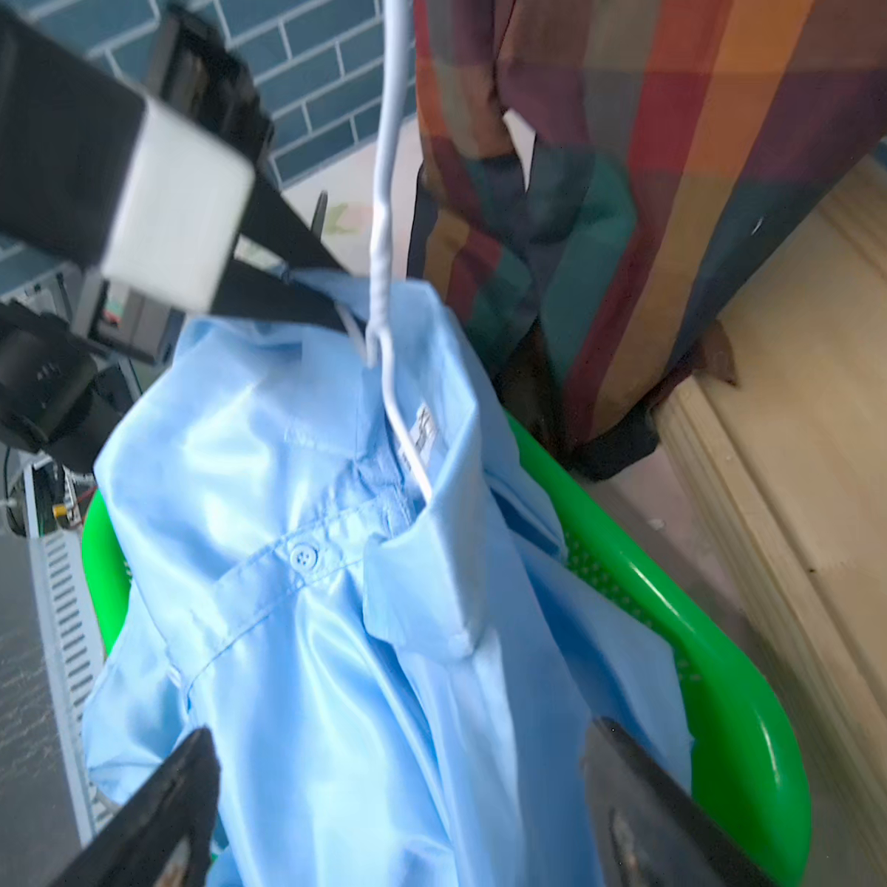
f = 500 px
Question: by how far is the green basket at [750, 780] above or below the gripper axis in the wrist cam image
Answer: down: 12.2 cm

